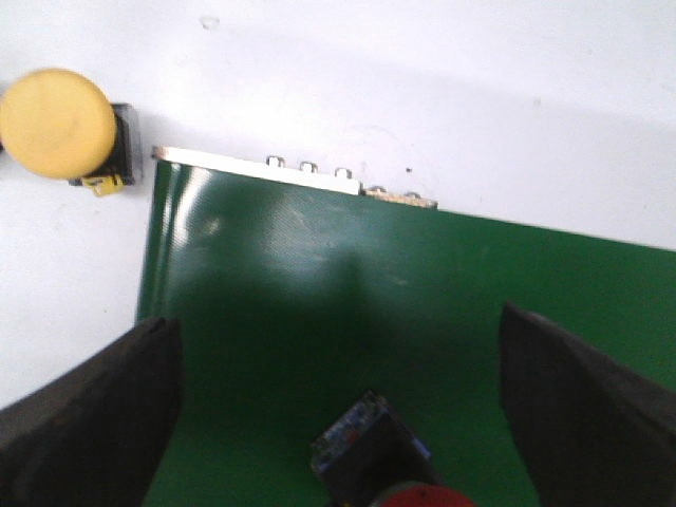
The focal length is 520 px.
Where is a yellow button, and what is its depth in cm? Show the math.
Location: (57, 118)
Edges: (58, 69), (58, 177)
Span in the image = 177 - 69 = 108 px
Actual span ~ 3.8 cm
Depth = focal length * actual span / span in the image = 520 * 3.8 / 108 = 18.3 cm
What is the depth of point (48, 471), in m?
0.07
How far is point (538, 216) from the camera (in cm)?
29.5
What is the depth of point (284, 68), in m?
0.27
